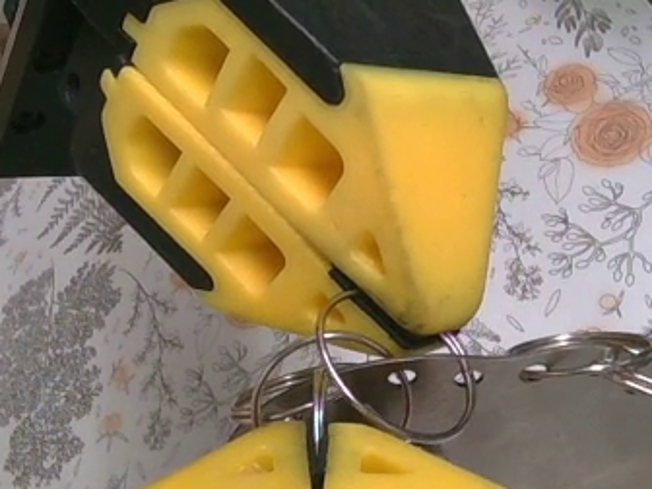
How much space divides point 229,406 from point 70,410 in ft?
0.366

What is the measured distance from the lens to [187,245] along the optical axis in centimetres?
12.3

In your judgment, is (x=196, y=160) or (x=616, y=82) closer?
(x=196, y=160)

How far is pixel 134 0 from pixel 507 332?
26.3 centimetres

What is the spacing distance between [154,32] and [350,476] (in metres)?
0.071

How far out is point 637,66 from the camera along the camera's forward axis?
1.236 ft

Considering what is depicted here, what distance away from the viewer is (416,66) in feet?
0.355

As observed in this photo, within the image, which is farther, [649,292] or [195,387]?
[195,387]

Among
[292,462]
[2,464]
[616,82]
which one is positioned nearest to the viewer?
[292,462]

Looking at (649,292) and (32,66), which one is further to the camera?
(649,292)

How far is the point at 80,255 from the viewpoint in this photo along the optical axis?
0.508 m

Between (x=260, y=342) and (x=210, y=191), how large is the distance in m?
0.284

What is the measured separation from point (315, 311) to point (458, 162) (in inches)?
1.21

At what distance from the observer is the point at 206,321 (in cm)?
42.5

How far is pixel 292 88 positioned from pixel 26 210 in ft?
1.685

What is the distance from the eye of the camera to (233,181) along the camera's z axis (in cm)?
11.3

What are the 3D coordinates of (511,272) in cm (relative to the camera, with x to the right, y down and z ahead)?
(8.5, 1.2, 35.3)

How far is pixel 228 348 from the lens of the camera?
0.408m

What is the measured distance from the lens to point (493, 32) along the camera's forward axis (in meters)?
0.434

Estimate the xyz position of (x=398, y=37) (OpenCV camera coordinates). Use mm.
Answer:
(11, -31, 112)

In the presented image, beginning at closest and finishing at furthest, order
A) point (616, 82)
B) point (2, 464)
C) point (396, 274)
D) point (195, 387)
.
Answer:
point (396, 274), point (616, 82), point (195, 387), point (2, 464)

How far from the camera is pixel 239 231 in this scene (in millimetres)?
118

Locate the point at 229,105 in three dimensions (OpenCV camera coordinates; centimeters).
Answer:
(-1.4, -2.1, 11.0)
